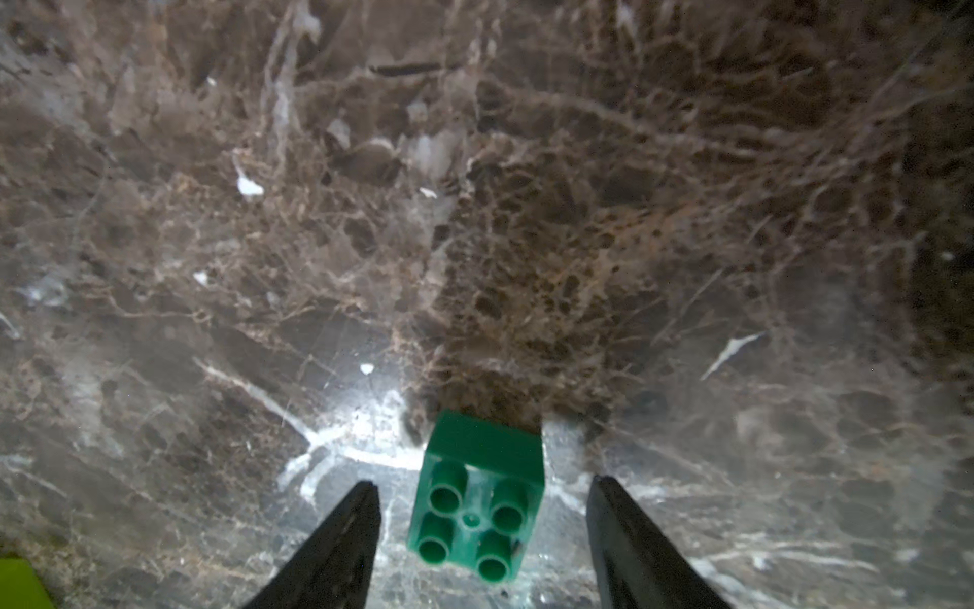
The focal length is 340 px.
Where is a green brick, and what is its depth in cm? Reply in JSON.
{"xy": [482, 476], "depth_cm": 8.7}
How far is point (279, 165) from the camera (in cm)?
9.1
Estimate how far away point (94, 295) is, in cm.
10.8
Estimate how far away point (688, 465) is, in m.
0.101
